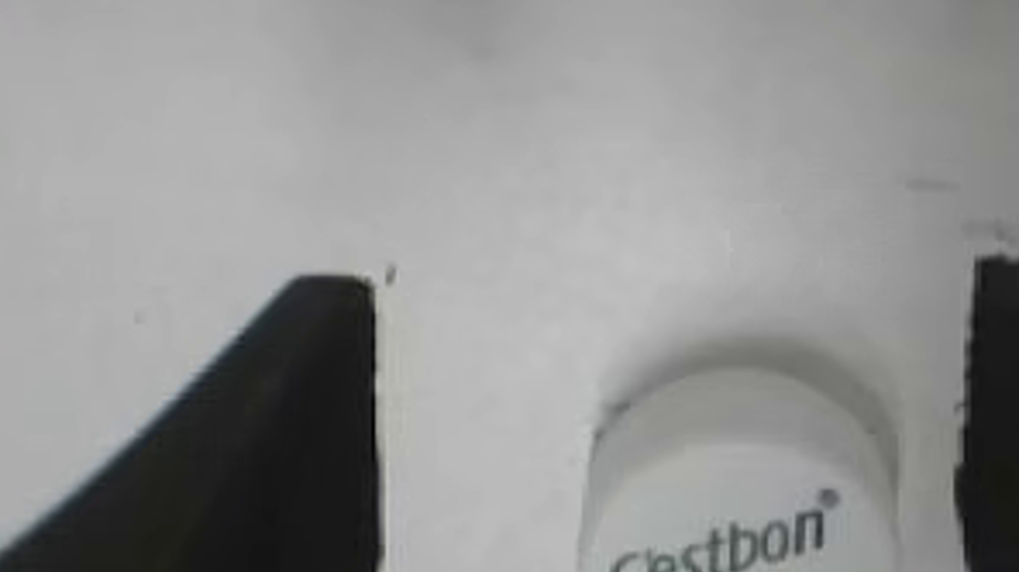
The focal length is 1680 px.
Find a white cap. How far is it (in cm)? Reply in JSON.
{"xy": [741, 535], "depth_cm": 15.4}
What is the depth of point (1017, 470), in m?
0.106
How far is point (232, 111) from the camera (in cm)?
15.1
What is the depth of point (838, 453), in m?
0.153
